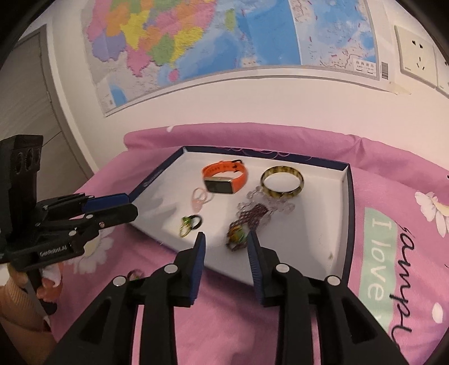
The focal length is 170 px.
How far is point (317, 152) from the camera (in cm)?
25.9
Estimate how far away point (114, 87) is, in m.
0.430
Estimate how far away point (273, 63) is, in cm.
21.8
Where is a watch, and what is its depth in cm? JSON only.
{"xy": [222, 185], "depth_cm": 23.1}
